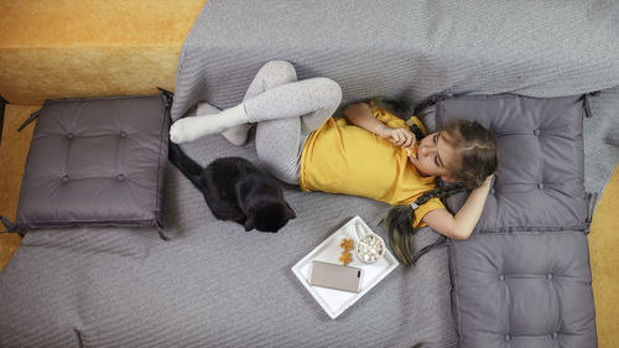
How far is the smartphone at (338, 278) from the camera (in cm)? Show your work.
Edges: (310, 272), (360, 281)
Physical span parallel to the image plane ~ 20.3 cm
Apparent span = sqrt((360 - 310)**2 + (281 - 272)**2) = 51 px
Focal length ~ 370 px
Depth = focal length * physical span / apparent span = 370 * 20.3 / 51 = 147.3 cm
